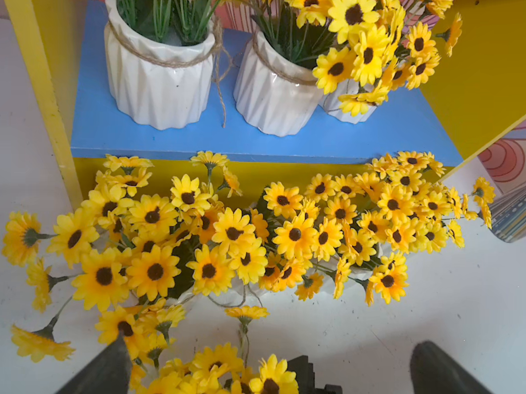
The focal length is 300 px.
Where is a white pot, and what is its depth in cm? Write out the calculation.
Location: (161, 94)
Endpoints: (107, 60), (213, 66)
Span in pixels = √((213 − 107)² + (66 − 60)²) = 106 px
Physical span ≈ 8.3 cm
Depth = focal length × physical span ÷ span in pixels = 300 × 8.3 ÷ 106 = 23.5 cm
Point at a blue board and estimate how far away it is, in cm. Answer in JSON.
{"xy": [404, 127], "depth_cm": 42.7}
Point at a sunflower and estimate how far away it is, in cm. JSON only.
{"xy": [76, 230], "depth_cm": 20.1}
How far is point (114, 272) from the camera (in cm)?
19.7
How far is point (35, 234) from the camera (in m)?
0.21
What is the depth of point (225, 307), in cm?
35.2
